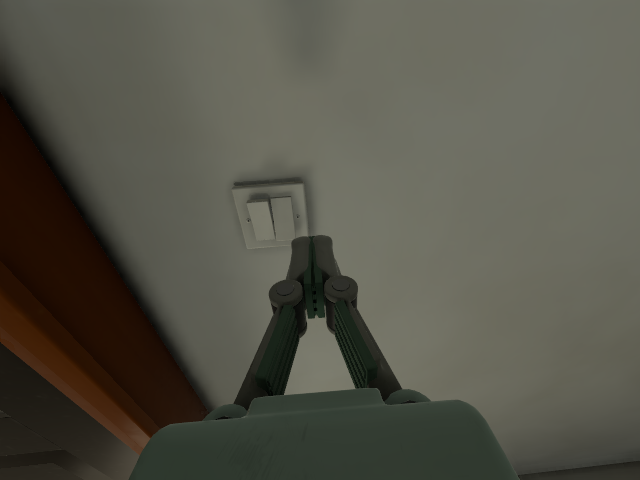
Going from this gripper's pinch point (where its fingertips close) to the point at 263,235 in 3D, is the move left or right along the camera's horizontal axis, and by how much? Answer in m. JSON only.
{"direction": "left", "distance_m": 0.069}

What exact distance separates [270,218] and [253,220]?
0.02 m

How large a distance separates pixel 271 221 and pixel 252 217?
23 mm

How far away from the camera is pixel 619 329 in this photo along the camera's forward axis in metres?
0.48

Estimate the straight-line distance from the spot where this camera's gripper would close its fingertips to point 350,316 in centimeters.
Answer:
5.4

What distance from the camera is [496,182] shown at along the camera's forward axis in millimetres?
293

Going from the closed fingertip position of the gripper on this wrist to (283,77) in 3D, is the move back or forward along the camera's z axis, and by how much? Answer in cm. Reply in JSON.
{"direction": "forward", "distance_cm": 8.6}

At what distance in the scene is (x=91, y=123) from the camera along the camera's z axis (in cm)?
23.0

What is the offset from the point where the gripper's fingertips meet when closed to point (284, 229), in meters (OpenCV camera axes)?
(-0.041, -0.028, 0.151)

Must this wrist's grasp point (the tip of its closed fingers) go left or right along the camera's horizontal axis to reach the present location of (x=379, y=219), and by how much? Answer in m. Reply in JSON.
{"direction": "right", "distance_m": 0.085}

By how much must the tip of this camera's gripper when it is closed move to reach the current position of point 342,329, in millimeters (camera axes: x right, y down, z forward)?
(12, 19, -49)

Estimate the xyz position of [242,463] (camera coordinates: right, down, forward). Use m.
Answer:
(-0.014, 0.041, 0.042)

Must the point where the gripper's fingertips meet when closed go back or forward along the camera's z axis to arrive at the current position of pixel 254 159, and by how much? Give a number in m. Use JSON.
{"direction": "forward", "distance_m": 0.123}

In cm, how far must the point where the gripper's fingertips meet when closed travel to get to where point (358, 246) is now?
20.2

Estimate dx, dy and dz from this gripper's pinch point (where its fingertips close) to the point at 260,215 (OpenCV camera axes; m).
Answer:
(-0.068, -0.044, 0.141)

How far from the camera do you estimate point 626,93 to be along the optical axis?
25.0cm

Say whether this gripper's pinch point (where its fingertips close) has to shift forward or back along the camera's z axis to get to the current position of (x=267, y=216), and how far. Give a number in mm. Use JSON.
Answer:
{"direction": "forward", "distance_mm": 142}

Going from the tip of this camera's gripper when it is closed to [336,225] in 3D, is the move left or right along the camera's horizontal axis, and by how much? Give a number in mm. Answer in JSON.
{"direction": "right", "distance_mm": 26}

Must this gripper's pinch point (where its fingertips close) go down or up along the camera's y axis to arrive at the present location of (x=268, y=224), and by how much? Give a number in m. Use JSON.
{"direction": "up", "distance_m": 0.034}

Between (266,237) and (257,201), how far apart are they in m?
0.05
